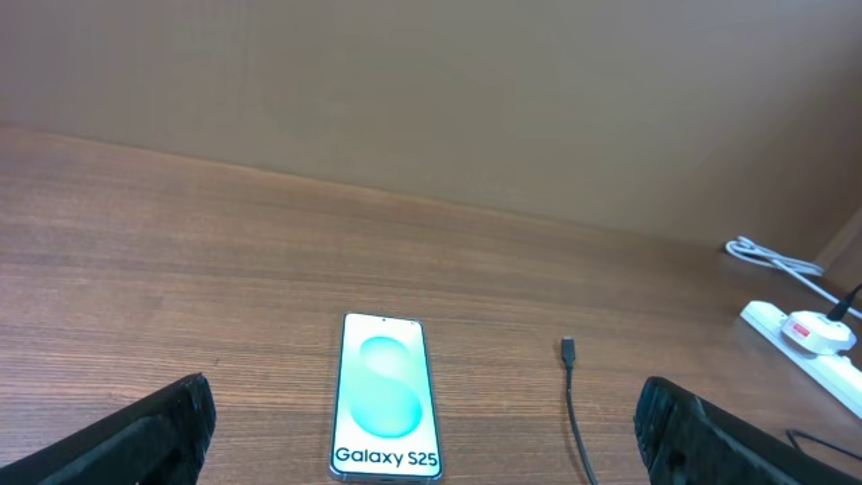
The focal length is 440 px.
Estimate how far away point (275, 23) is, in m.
0.498
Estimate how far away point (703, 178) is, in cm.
73.1
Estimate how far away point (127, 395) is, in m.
0.262
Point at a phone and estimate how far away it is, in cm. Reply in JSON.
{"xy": [384, 450], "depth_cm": 26.9}
